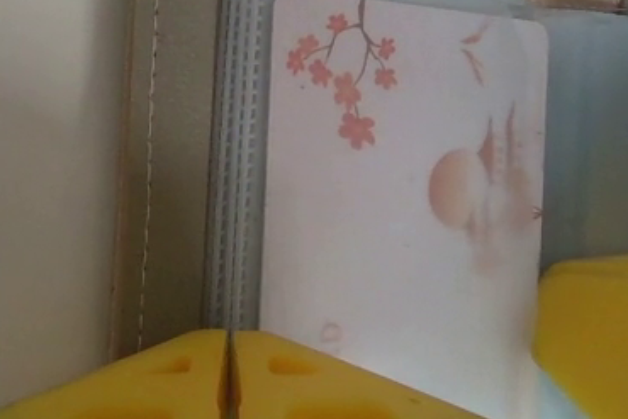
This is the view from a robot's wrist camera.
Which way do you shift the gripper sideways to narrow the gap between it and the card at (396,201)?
Right
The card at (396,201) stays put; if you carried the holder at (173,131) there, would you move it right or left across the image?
Right
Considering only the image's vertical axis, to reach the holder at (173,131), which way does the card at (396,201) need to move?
Up
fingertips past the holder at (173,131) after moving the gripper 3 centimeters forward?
Yes
